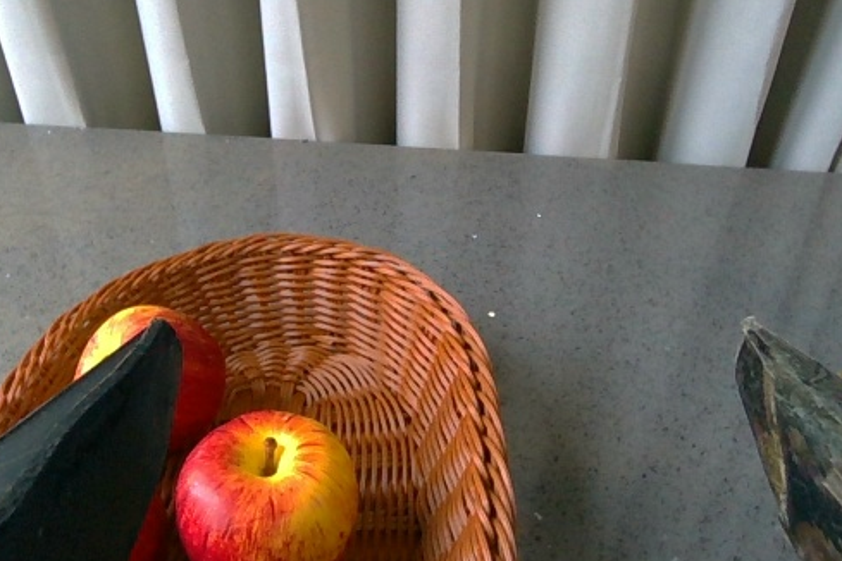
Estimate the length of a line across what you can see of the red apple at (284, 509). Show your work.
Physical size ≈ 7.0 cm
Opposite edges: (182, 471), (349, 534)
Apparent size = sqrt((349 - 182)^2 + (534 - 471)^2) = 178 px
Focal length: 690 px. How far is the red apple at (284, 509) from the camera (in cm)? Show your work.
Depth = focal length * physical size / apparent size = 690 * 7.0 / 178 = 27.1 cm
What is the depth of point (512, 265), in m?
0.523
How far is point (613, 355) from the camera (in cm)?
44.2
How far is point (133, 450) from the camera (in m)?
0.085
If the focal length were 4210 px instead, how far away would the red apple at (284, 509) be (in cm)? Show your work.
Depth = focal length * physical size / apparent size = 4210 * 7.0 / 178 = 165.6 cm
